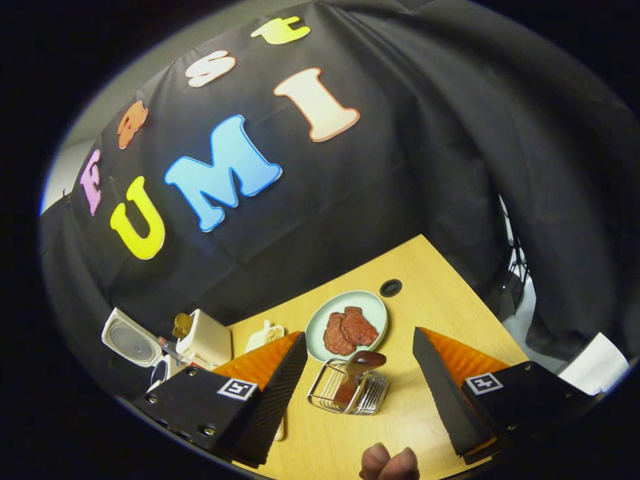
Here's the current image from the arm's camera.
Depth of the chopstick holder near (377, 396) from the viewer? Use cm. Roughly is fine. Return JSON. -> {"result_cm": 23}
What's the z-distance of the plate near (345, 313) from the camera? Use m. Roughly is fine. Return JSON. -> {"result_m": 0.44}
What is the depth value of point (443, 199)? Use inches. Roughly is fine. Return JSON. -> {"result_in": 22}
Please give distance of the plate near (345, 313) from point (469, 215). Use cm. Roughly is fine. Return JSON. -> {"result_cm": 50}
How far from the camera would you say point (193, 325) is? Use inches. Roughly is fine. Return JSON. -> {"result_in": 22}
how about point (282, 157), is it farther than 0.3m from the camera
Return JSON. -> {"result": true}
